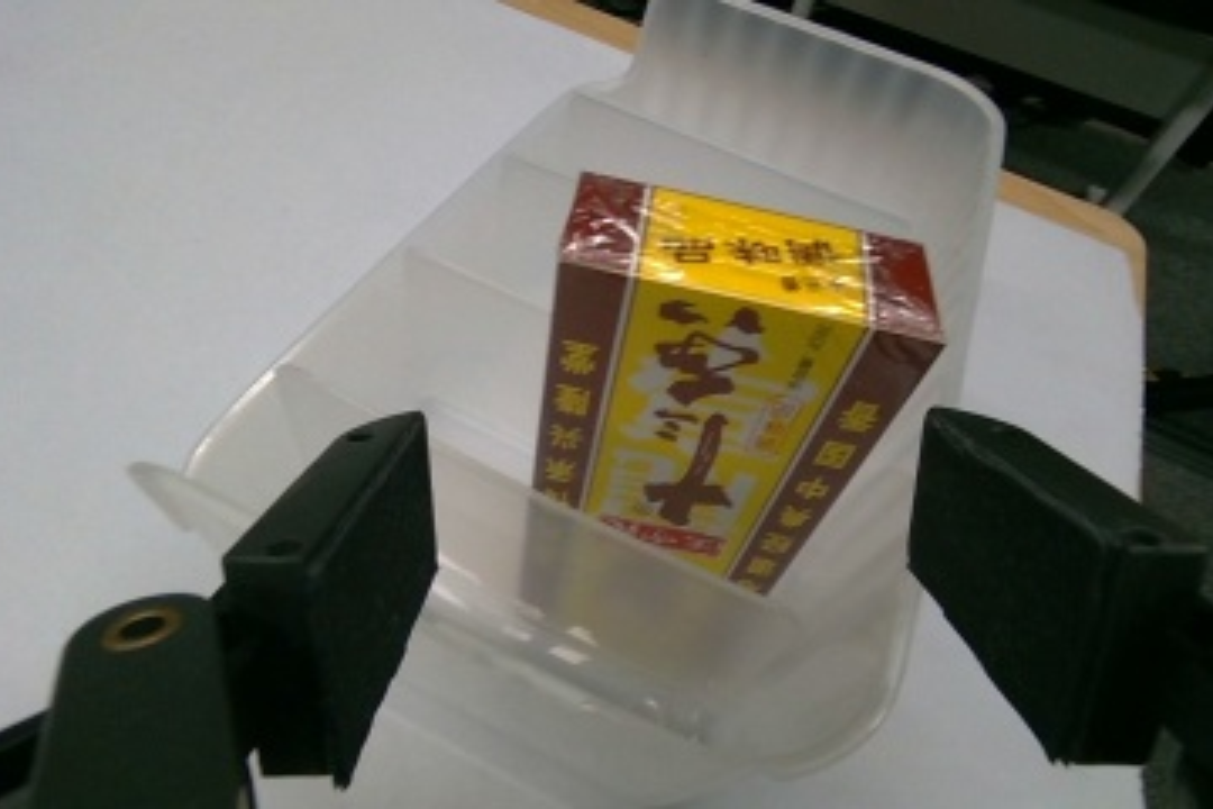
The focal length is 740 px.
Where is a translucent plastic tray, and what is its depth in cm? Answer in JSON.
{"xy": [591, 611], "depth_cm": 17.5}
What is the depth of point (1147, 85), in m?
1.410
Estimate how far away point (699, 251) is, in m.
0.116
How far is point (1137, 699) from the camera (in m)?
0.066
